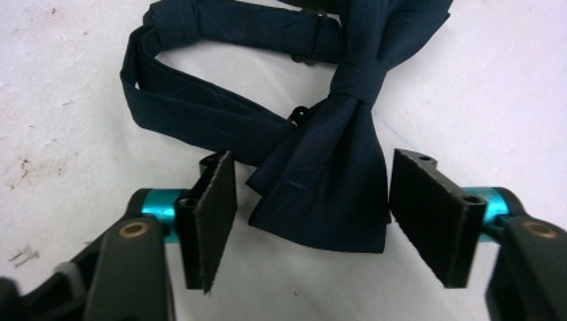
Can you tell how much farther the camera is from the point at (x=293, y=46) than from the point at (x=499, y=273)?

The gap is 0.064 meters.

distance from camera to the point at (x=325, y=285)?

0.098 meters or so.

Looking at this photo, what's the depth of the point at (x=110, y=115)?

The point at (x=110, y=115) sits about 0.117 meters away.

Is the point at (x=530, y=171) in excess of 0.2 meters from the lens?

Nope

